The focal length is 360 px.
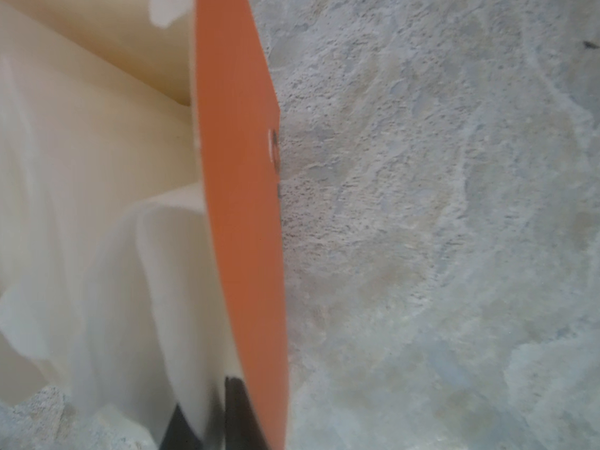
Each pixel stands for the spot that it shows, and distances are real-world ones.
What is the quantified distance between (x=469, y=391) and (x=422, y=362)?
2.0 cm

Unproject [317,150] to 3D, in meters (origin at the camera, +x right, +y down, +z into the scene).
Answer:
(0.006, -0.032, 0.166)

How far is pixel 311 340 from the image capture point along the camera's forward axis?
0.171 meters

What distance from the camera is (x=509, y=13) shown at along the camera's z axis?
0.542ft

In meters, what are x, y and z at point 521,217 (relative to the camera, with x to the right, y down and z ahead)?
(0.086, -0.004, 0.170)

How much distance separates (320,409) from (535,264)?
0.344 feet

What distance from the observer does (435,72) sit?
0.543ft

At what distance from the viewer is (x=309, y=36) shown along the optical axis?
16.2 centimetres

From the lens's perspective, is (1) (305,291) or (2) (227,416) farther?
(1) (305,291)

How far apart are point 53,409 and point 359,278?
0.166 meters

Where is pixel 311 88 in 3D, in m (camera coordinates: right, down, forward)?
(0.004, -0.059, 0.164)

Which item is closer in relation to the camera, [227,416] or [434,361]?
[227,416]

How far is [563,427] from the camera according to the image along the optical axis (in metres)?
0.176

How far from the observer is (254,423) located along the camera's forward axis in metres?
0.079

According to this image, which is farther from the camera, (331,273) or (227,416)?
(331,273)

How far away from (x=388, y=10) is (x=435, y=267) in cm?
10.6

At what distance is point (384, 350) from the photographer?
172mm

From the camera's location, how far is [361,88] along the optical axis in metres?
0.165

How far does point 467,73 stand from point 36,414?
25.7 cm

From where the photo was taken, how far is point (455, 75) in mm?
166

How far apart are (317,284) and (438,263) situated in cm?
5.1
